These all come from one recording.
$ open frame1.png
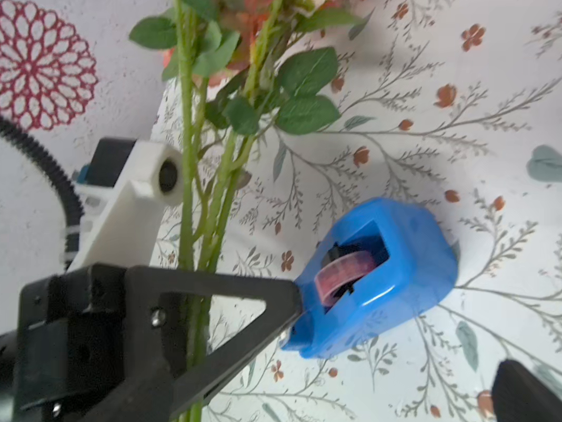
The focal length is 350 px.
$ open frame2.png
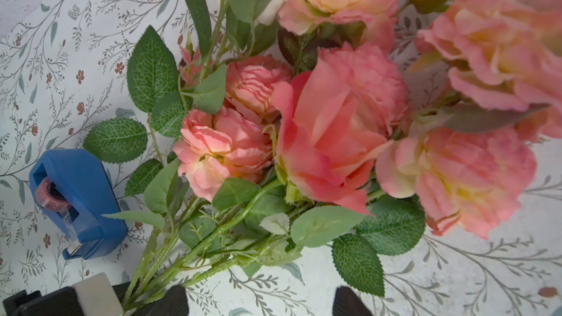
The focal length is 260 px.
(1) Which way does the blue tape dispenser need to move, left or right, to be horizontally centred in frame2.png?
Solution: right
